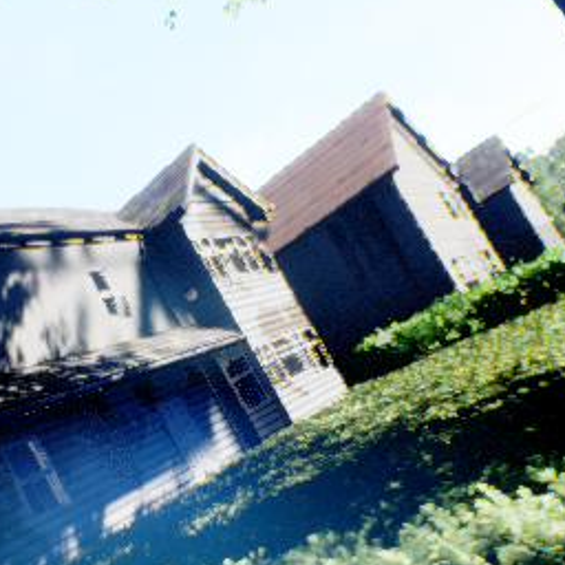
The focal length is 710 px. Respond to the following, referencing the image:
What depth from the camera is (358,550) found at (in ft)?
12.7

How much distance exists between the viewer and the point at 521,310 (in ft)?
83.8

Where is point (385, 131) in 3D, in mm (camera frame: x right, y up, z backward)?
(4058, 6159, -33157)

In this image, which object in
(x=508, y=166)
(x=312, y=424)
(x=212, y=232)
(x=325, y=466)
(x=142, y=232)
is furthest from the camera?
(x=508, y=166)

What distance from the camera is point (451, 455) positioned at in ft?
23.5

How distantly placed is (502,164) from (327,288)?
30490mm

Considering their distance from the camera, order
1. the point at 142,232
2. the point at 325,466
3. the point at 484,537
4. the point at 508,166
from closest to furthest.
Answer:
1. the point at 484,537
2. the point at 325,466
3. the point at 142,232
4. the point at 508,166

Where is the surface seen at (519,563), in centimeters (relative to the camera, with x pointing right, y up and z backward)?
(111, -136, -345)

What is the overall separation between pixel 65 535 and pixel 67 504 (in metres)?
0.68

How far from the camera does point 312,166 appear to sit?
36122 millimetres

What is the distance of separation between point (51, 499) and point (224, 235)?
10.8 meters

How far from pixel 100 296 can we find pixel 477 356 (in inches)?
354

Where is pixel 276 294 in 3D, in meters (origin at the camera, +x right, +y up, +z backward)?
(-0.29, -0.51, -22.54)

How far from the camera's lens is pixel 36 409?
1176 centimetres

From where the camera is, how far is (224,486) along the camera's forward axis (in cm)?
1227

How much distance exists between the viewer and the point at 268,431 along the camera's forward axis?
19.4m

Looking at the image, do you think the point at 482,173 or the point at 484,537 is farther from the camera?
the point at 482,173

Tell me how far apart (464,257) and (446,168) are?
7.29 m

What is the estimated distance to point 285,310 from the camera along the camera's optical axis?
73.7ft

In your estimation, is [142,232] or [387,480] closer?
[387,480]

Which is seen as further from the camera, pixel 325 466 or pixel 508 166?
pixel 508 166

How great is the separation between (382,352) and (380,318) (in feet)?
13.8

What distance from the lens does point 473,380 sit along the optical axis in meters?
13.0
